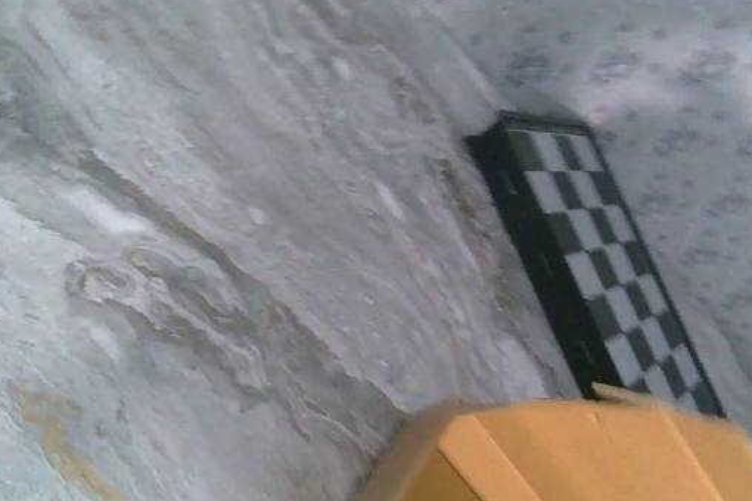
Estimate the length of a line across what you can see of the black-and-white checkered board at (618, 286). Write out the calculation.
Real size ≈ 27.8 cm
Edges: (542, 124), (672, 401)
Size in the image = √((672 − 542)² + (401 − 124)²) = 306 px
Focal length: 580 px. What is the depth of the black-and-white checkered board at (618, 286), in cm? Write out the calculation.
Distance = focal length × real size ÷ size in the image = 580 × 27.8 ÷ 306 = 52.7 cm
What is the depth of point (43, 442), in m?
0.221
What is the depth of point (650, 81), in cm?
58.0
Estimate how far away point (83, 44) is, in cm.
29.1
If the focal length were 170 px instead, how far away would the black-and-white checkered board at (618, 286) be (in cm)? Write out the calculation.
Distance = focal length × real size ÷ size in the image = 170 × 27.8 ÷ 306 = 15.4 cm
